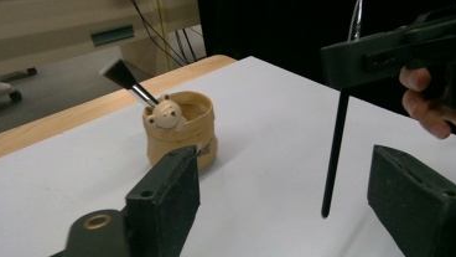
**the small cream figurine seen at 166,117, width**
3.1 centimetres.

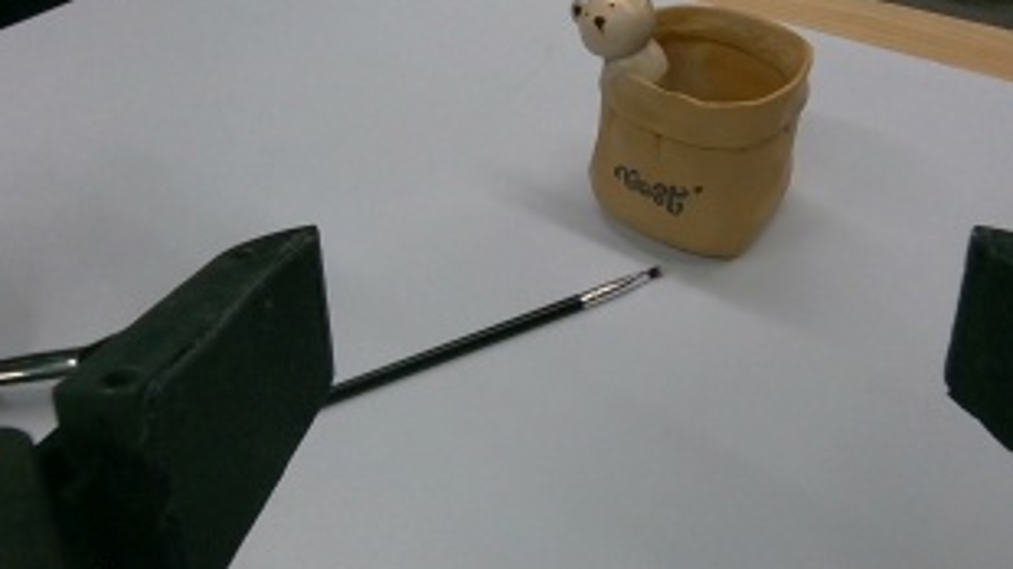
**the tan cup, width**
7.2 centimetres.

